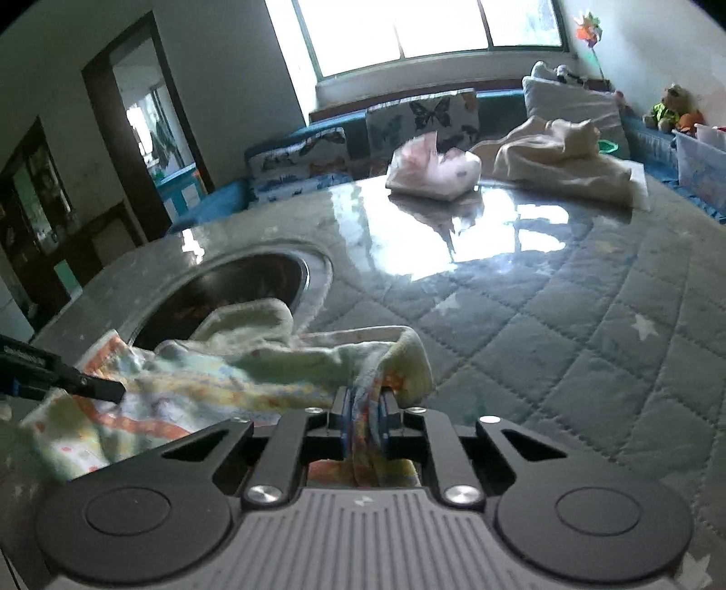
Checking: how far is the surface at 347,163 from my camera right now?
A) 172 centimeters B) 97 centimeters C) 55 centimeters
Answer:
A
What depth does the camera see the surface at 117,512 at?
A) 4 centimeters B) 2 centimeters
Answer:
A
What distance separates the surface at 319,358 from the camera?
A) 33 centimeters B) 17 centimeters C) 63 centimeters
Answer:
B
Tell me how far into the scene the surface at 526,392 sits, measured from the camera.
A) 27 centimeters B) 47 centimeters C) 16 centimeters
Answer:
C
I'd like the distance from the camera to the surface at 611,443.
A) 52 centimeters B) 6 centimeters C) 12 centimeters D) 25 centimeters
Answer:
C
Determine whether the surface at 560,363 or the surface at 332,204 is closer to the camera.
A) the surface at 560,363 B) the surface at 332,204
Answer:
A
